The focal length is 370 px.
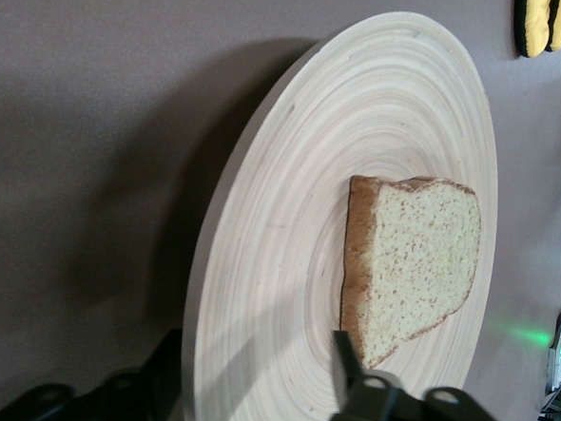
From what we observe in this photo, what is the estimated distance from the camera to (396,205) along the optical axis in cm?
21.8

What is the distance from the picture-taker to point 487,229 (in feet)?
1.02

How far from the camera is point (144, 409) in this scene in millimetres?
100

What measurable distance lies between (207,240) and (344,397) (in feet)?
0.23

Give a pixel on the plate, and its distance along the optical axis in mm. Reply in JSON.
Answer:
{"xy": [288, 228], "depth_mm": 172}

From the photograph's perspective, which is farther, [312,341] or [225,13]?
[312,341]

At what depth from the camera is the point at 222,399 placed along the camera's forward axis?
137 mm

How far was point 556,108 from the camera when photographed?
64.5 cm

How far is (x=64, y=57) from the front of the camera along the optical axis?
12.2cm

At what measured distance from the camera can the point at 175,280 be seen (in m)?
0.16

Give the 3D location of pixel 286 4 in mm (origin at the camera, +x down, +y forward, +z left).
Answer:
(-103, 187, -3)

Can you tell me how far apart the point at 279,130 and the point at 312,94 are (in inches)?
0.98

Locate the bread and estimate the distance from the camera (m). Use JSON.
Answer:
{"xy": [416, 260], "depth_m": 0.241}

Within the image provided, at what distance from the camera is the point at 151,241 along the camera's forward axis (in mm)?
150

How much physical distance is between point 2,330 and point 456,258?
273 millimetres

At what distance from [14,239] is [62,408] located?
0.179ft

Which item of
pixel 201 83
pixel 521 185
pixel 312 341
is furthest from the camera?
pixel 521 185

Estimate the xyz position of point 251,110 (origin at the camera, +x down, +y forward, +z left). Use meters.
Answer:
(-0.048, 0.180, 0.014)

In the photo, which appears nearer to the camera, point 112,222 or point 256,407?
point 112,222
